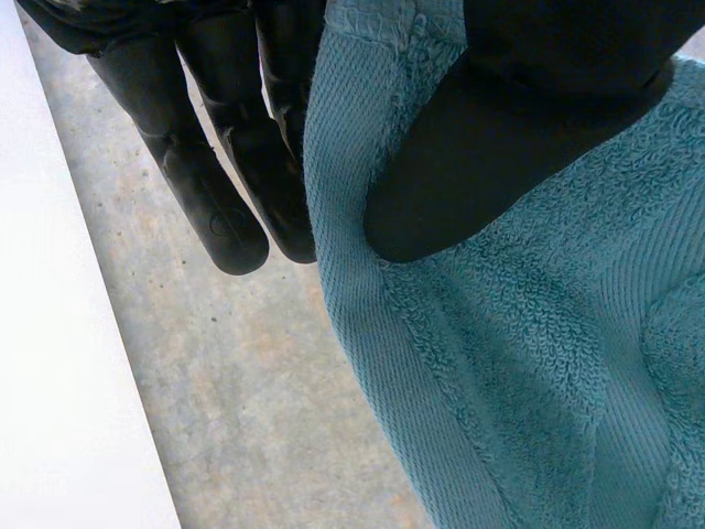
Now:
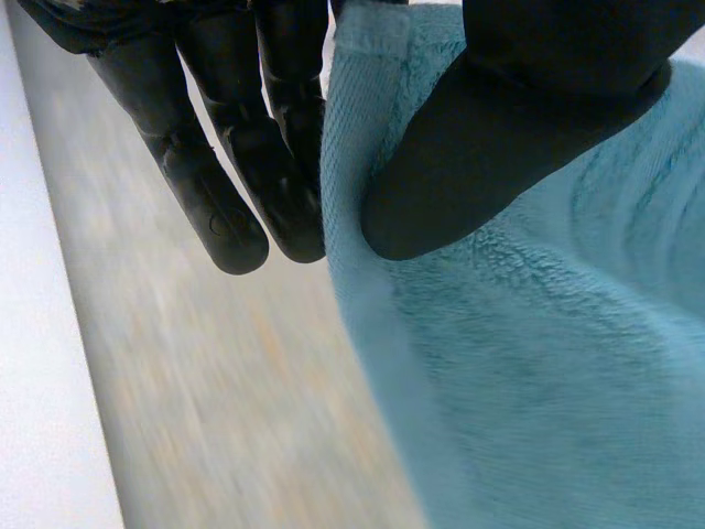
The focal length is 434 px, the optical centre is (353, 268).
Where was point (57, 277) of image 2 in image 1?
[48, 131]
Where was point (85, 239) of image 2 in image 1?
[72, 97]
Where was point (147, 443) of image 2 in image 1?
[139, 285]
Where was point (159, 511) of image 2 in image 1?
[150, 338]
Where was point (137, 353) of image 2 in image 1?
[128, 209]
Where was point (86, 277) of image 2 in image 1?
[75, 134]
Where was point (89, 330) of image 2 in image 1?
[82, 184]
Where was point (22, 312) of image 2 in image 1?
[19, 161]
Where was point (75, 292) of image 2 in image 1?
[66, 148]
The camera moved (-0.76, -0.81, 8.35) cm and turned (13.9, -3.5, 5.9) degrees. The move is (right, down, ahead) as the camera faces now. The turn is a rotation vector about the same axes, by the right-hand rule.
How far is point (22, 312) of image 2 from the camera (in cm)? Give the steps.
In image 1: (19, 161)
Lens distortion: small
Without the rotation = (19, 161) rotated by (-13.9, 3.5, -5.9) degrees = (62, 302)
Shift in x = 62 - 22 = 40 px
Pixels from centre = 62 - 353 = -291 px
Depth = (focal length * move right - pixels from centre * move ahead) / shift = (434 * (-0.76) - (-291) * 8.35) / 40 = (-329.84 - (-2429.85)) / 40 = 2100.01 / 40 = 52.5 cm
